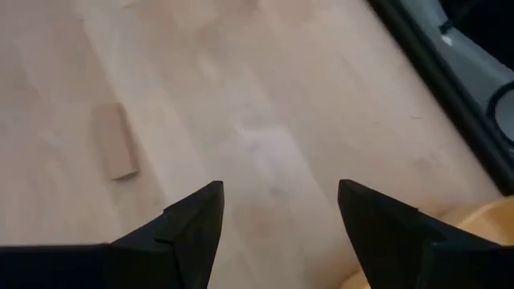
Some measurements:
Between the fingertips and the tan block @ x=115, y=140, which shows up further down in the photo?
the fingertips
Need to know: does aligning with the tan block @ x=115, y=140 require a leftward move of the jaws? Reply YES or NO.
YES
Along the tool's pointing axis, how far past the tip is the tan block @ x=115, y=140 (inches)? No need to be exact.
6 in
